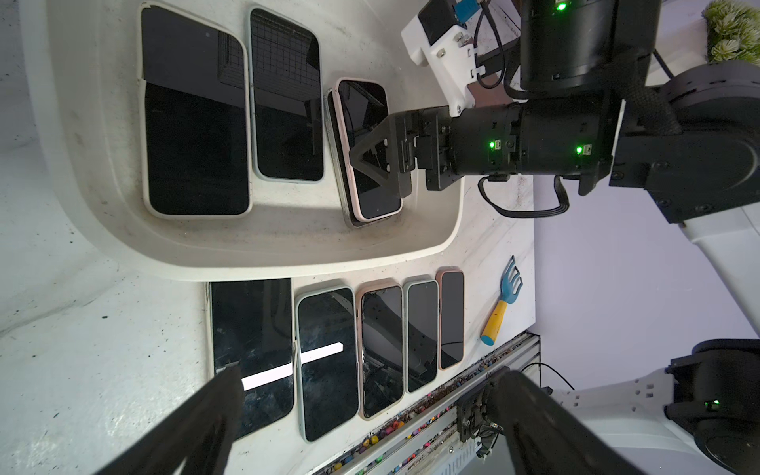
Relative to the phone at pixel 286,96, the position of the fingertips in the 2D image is lower.
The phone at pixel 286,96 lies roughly 26.8 centimeters from the fingertips.
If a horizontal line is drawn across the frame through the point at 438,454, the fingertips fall above it.
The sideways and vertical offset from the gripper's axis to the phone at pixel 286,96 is 8.9 centimeters left and 8.2 centimeters up.
